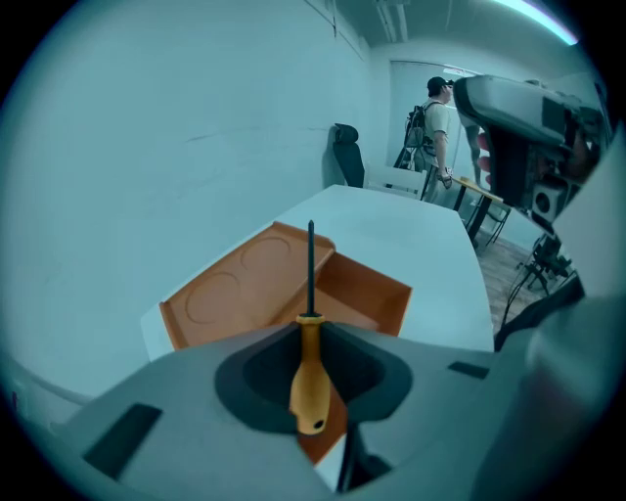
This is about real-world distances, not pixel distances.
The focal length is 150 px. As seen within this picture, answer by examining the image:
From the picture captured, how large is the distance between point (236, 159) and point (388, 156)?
8.145ft

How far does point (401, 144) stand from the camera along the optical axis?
1832 millimetres

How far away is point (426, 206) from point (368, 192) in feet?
0.84

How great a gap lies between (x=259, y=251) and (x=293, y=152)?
30.58 inches

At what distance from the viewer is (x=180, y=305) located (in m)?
0.16

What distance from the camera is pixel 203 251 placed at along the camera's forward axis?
515mm

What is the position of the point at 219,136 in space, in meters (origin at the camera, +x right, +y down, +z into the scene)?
(-0.344, -0.422, 0.413)

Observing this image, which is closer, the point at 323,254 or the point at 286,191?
the point at 323,254

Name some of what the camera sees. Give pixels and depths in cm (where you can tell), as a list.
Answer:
- box [368, 293]: 22.5 cm
- screwdriver [309, 383]

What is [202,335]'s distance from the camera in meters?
0.13

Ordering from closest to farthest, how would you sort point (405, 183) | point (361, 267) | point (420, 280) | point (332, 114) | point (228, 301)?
point (228, 301)
point (361, 267)
point (420, 280)
point (405, 183)
point (332, 114)

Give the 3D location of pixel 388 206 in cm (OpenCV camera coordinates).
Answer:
(27.9, -15.9, 49.6)

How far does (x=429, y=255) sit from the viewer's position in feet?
0.97

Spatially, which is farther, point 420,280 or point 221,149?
point 221,149

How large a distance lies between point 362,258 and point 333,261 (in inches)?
4.03

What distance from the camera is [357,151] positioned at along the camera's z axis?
1201mm

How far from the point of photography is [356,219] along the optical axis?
1.433 ft

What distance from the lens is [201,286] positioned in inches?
7.28
